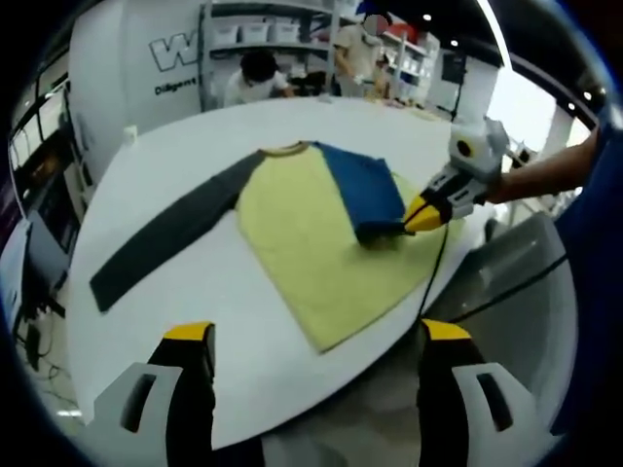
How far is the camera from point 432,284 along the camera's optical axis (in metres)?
0.253

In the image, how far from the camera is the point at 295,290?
23.5cm

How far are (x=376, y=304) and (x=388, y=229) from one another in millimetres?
97

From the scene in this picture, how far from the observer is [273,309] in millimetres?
216

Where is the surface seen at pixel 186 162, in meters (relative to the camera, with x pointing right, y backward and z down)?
(-0.336, -0.436, -0.185)

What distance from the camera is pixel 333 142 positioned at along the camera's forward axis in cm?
55.7

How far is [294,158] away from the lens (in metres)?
0.456

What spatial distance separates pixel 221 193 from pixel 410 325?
365 mm

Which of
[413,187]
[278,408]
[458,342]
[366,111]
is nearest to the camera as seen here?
[458,342]

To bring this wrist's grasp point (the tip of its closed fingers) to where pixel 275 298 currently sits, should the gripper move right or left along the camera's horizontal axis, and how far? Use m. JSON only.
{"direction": "left", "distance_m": 0.044}

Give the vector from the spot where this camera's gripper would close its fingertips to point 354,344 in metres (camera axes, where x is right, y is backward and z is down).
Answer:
(0.043, -0.071, 0.066)

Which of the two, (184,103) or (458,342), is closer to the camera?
(458,342)

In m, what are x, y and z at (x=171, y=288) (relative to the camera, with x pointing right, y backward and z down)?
(-0.186, -0.213, 0.069)

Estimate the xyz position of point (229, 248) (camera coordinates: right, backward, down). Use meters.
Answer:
(-0.121, -0.268, 0.019)

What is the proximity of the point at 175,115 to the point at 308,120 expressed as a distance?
7.276 ft

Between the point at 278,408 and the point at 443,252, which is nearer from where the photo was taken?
the point at 278,408

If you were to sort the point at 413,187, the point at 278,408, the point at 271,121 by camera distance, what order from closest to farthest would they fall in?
the point at 278,408 < the point at 413,187 < the point at 271,121

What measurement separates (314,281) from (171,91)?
107.90 inches

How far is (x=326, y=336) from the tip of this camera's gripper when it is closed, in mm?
95

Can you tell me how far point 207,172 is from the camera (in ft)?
1.311

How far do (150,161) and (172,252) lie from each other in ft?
1.455

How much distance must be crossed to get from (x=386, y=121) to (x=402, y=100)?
0.978m

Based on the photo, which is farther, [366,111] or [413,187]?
[366,111]

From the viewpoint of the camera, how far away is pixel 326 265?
0.264m

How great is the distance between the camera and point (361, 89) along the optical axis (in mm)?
1285

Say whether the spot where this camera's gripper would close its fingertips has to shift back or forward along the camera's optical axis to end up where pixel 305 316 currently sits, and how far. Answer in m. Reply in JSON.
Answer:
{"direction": "forward", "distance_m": 0.090}

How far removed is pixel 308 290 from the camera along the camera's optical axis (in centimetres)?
23.7
